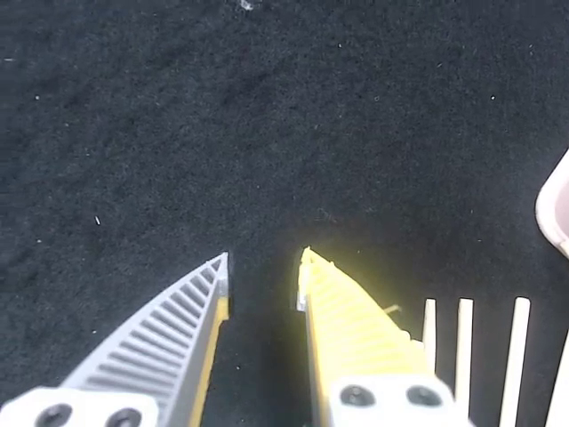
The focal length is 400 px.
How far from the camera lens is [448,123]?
194 millimetres

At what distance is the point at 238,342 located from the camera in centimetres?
16.4

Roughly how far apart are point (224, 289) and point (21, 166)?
10.4cm

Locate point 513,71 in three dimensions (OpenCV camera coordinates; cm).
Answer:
(12.0, -6.9, 20.4)

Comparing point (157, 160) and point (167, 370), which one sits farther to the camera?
point (157, 160)

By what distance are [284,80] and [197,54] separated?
0.040 metres

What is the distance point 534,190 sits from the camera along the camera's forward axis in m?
0.196

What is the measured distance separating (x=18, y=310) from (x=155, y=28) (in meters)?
0.128

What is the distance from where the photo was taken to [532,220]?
0.633ft

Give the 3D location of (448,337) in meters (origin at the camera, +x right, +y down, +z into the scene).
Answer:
(0.076, 0.057, 0.178)

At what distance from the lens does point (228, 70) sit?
0.594 feet

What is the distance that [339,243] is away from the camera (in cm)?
17.7

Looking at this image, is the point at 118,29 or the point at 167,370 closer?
the point at 167,370

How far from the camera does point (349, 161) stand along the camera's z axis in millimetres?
184

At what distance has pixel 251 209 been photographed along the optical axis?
0.173m

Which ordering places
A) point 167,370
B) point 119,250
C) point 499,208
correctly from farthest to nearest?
point 499,208 > point 119,250 > point 167,370

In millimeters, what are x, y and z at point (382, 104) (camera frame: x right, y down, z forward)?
(51, -49, 190)

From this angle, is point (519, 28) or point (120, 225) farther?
point (519, 28)

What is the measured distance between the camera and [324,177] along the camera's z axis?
0.592 feet

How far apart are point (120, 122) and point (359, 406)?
0.473 ft

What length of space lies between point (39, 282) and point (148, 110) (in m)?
0.081

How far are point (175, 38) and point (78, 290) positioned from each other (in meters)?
0.114

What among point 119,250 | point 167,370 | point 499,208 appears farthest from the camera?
point 499,208
